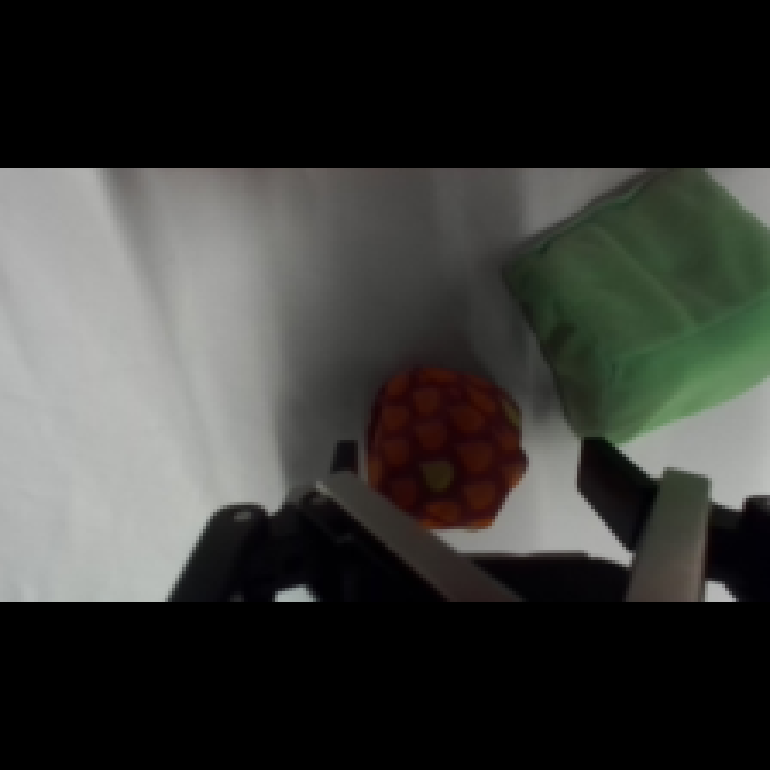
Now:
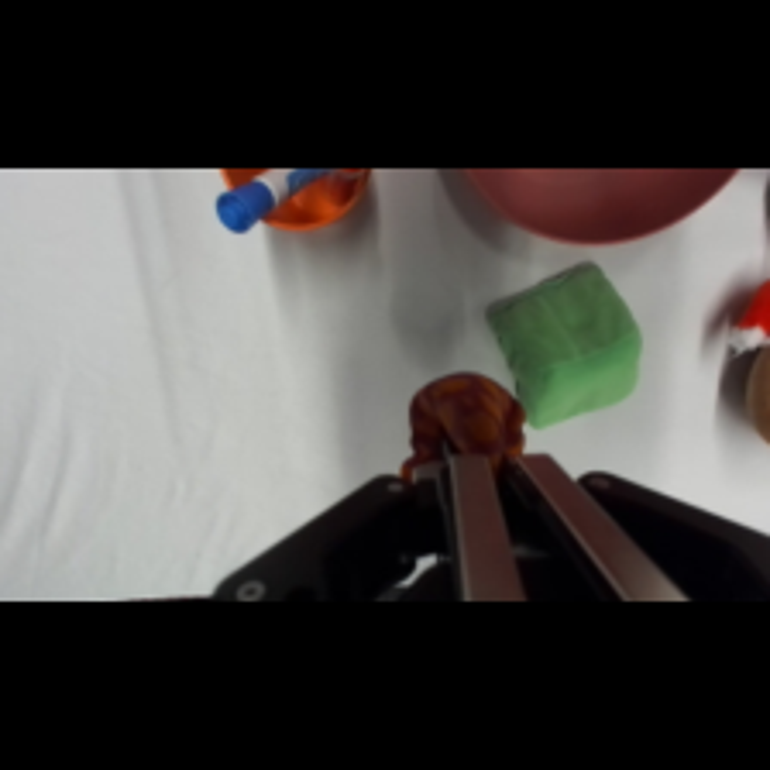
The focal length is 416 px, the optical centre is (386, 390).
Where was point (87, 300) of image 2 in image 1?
out of view
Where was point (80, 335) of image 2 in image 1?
out of view
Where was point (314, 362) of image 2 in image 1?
[211, 380]
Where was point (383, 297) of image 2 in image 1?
[317, 253]
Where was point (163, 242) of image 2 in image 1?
out of view
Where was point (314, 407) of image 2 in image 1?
[223, 455]
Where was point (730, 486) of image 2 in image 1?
out of view
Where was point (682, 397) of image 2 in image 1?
out of view
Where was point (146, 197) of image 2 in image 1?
out of view
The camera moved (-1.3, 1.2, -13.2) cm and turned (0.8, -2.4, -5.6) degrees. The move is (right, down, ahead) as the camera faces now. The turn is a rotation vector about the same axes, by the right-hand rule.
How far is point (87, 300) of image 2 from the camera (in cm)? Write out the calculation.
In image 1: out of view, so can't triangulate
Estimated depth ≈ 30.8 cm
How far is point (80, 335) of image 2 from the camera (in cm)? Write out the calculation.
In image 1: out of view, so can't triangulate
Estimated depth ≈ 31.5 cm
